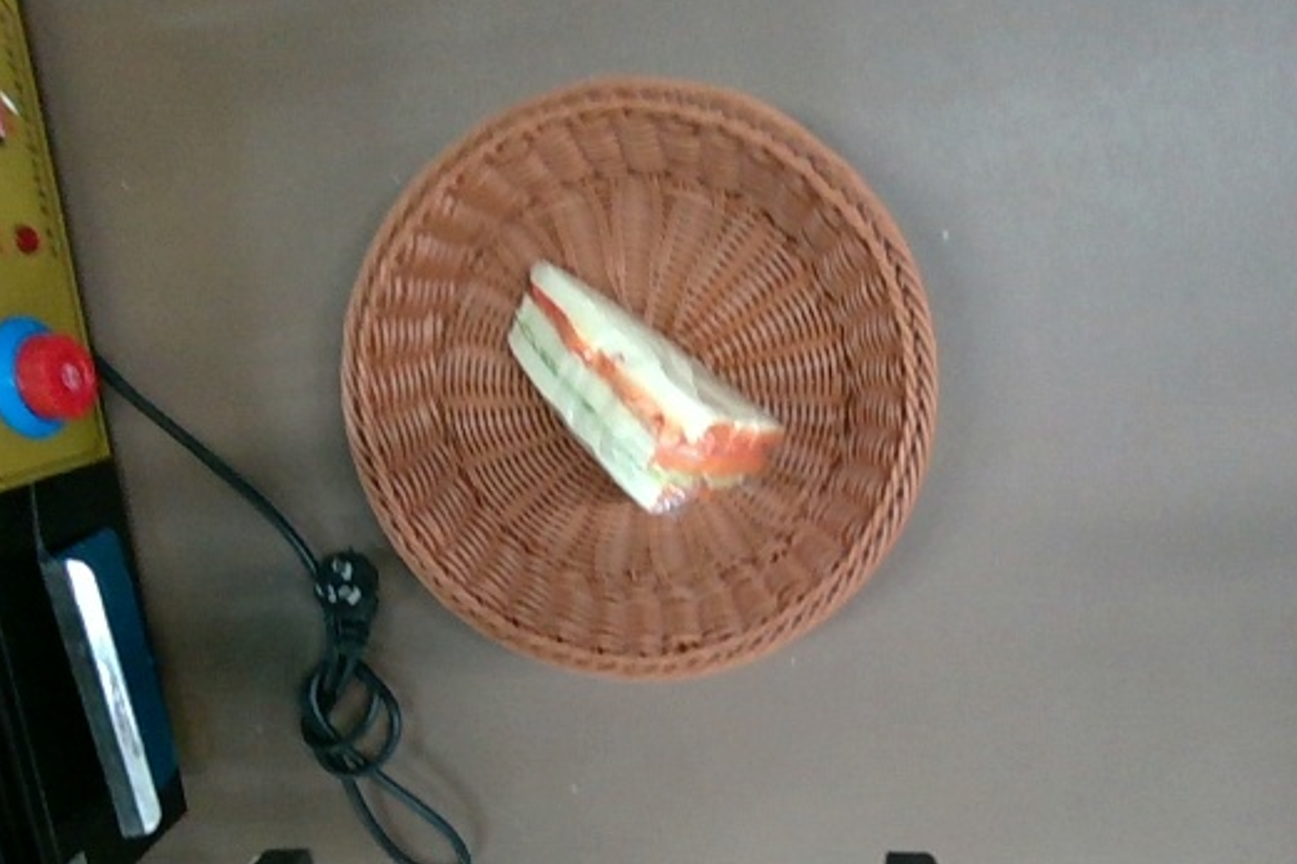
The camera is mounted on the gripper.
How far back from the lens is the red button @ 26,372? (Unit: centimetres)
Approximately 45.5 cm.

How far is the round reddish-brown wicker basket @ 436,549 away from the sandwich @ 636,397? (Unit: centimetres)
roughly 15.7 cm

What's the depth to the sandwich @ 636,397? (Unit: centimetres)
Its depth is about 42.0 cm.

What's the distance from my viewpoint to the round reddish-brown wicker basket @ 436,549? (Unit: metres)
Roughly 0.511 m.

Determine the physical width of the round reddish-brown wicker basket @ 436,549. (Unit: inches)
Close to 11.5 in.

